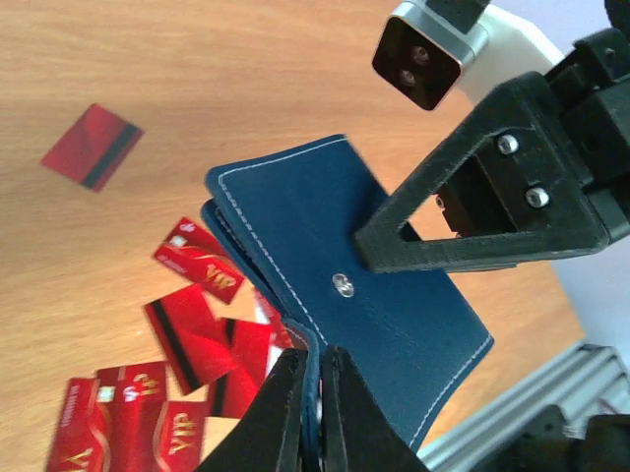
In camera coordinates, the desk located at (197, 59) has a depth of 18.1 inches.
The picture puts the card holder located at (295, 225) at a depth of 5.1 inches.
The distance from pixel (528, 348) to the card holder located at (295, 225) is 21.7 inches.
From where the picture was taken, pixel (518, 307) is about 22.5 inches away.
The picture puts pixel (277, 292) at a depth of 4.6 inches.
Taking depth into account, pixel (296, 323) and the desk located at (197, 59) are 17.4 inches apart.
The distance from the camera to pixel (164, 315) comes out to 13.3 inches.
